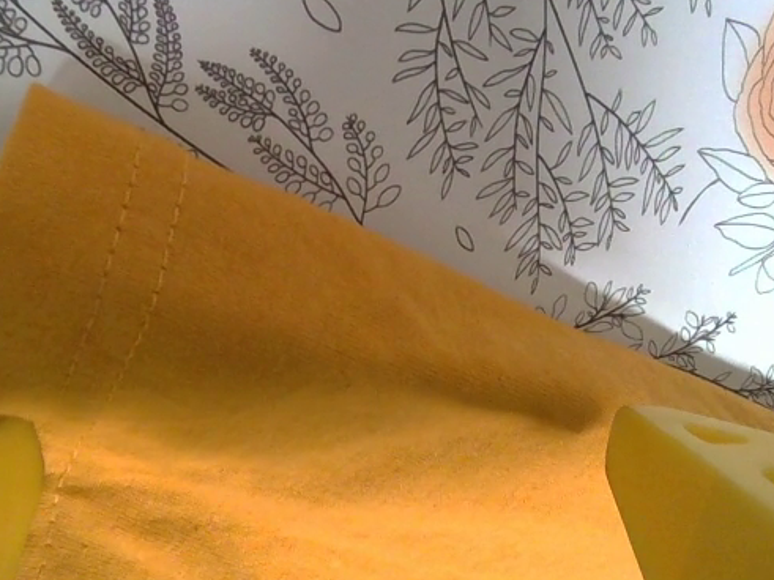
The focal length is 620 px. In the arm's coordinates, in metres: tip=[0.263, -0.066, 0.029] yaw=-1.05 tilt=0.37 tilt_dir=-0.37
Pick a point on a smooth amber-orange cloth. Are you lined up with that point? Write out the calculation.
Smooth amber-orange cloth: at (271, 401)
Where the gripper would land: (323, 438)
Gap right in the picture ≈ -0.008 m
Gap up in the picture ≈ 0.009 m
Picture right, in the arm's axes = (cos(yaw), sin(yaw)) = (cos(-1.05), sin(-1.05)) = (0.498, -0.867)
Picture up, in the arm's axes = (-sin(yaw), cos(yaw)) = (0.867, 0.498)
Move = gap right × picture right + gap up × picture up = -0.008 × (0.498, -0.867) + 0.009 × (0.867, 0.498) = (0.004, 0.011) m
Target = tip + move = (0.263, -0.066) + (0.004, 0.011) = (0.267, -0.055) m
Length of the move = √(0.004² + 0.011²) = 0.012 m
Lined up (within 0.02 m)? 0.012 < 0.02, so yes
